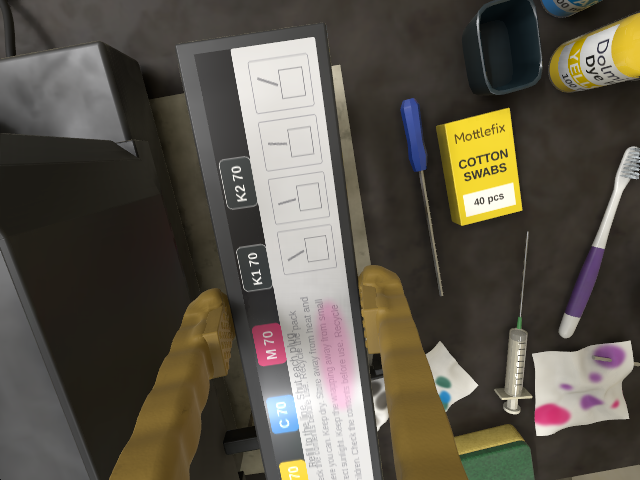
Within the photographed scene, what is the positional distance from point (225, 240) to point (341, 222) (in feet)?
0.162

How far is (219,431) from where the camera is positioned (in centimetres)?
27.5

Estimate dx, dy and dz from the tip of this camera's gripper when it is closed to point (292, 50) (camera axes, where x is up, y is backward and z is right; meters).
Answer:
(0.101, 0.029, 0.000)

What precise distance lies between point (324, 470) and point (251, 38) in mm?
196

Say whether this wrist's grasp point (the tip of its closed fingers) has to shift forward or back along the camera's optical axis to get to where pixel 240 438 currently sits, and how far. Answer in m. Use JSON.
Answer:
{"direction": "forward", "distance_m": 0.106}

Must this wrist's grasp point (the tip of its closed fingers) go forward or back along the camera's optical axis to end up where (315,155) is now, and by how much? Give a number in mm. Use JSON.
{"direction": "back", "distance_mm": 20}

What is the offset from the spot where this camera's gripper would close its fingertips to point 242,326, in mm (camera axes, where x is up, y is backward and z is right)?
(-9, 4, -24)

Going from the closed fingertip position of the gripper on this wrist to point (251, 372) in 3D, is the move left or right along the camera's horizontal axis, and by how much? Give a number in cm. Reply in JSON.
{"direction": "left", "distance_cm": 2.1}

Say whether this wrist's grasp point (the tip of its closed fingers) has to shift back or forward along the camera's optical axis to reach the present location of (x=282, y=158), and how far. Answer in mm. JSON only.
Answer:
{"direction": "back", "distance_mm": 20}

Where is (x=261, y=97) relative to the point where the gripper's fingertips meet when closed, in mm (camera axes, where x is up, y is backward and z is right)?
(85, 26, -12)

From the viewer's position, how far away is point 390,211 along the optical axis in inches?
13.53

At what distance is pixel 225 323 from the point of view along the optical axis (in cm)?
15.0

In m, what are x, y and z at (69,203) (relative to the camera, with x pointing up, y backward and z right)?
(0.015, -0.156, -0.104)

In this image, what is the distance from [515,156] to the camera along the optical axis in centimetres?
31.5

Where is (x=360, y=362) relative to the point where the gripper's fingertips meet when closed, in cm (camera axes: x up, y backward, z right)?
(-2.7, -0.2, 2.9)

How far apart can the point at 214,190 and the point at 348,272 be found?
2.59 inches

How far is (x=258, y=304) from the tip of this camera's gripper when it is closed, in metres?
0.018

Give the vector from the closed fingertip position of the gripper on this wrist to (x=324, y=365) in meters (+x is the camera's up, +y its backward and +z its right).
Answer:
(-0.028, -0.001, 0.013)

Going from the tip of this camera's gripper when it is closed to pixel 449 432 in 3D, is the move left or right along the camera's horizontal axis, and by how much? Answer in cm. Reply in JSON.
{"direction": "right", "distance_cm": 3.7}

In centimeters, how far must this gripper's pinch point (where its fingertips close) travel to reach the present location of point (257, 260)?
2.8
